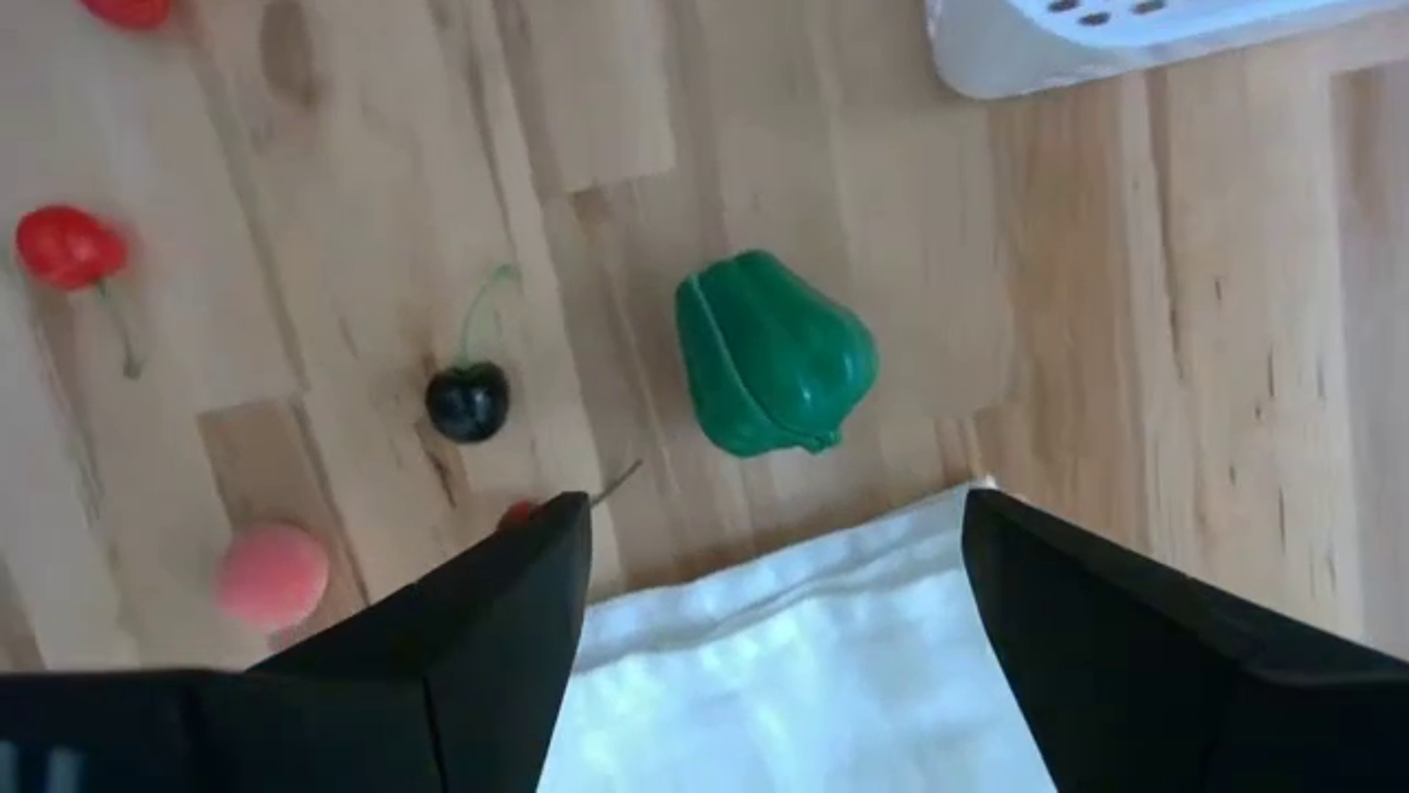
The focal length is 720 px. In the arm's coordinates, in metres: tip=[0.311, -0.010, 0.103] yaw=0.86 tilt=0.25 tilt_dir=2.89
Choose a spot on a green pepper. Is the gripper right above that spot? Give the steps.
Green pepper: pixel (771, 355)
Going straight down, the gripper lands at: (793, 432)
Offset right in the picture ≈ -0.006 m
Offset up in the picture ≈ 0.020 m
Picture right, in the arm's axes = (cos(yaw), sin(yaw)) = (cos(0.86), sin(0.86)) = (0.652, 0.758)
Picture up, in the arm's axes = (-sin(yaw), cos(yaw)) = (-0.758, 0.652)
Move = offset right × picture right + offset up × picture up = -0.006 × (0.652, 0.758) + 0.020 × (-0.758, 0.652) = (-0.019, 0.008) m
Target = tip + move = (0.311, -0.010) + (-0.019, 0.008) = (0.292, -0.002) m
Distance to move = √((-0.019)² + 0.008²) = 0.021 m
Lined up (within 0.02 m)? 0.021 ≥ 0.02, so no
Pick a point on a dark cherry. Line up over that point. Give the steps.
Dark cherry: pixel (467, 402)
Going straight down, the gripper lands at: (793, 432)
Offset right in the picture ≈ -0.095 m
Offset up in the picture ≈ 0.004 m
Picture right, in the arm's axes = (cos(yaw), sin(yaw)) = (cos(0.86), sin(0.86)) = (0.652, 0.758)
Picture up, in the arm's axes = (-sin(yaw), cos(yaw)) = (-0.758, 0.652)
Move = offset right × picture right + offset up × picture up = -0.095 × (0.652, 0.758) + 0.004 × (-0.758, 0.652) = (-0.065, -0.069) m
Target = tip + move = (0.311, -0.010) + (-0.065, -0.069) = (0.246, -0.079) m
Distance to move = √((-0.065)² + (-0.069)²) = 0.095 m
Lined up before moving (within 0.02 m)? 0.095 ≥ 0.02, so no
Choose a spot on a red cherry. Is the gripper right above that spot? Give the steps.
Red cherry: pixel (67, 247)
Going straight down, the gripper lands at: (793, 432)
Offset right in the picture ≈ -0.215 m
Offset up in the picture ≈ 0.049 m
Picture right, in the arm's axes = (cos(yaw), sin(yaw)) = (cos(0.86), sin(0.86)) = (0.652, 0.758)
Picture up, in the arm's axes = (-sin(yaw), cos(yaw)) = (-0.758, 0.652)
Move = offset right × picture right + offset up × picture up = -0.215 × (0.652, 0.758) + 0.049 × (-0.758, 0.652) = (-0.177, -0.131) m
Target = tip + move = (0.311, -0.010) + (-0.177, -0.131) = (0.134, -0.141) m
Distance to move = √((-0.177)² + (-0.131)²) = 0.220 m
Lined up (within 0.02 m)? 0.220 ≥ 0.02, so no
